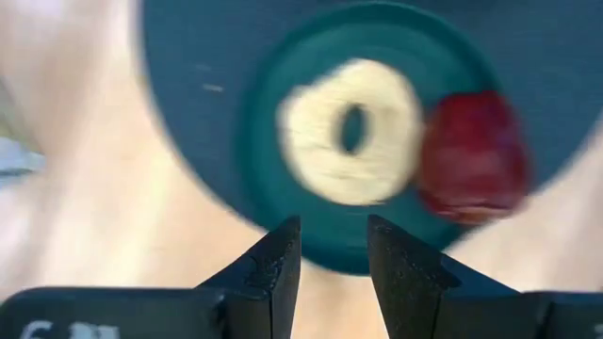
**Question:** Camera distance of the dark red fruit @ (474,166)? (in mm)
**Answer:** around 172 millimeters

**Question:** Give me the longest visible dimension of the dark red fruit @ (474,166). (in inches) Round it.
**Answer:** around 3 inches

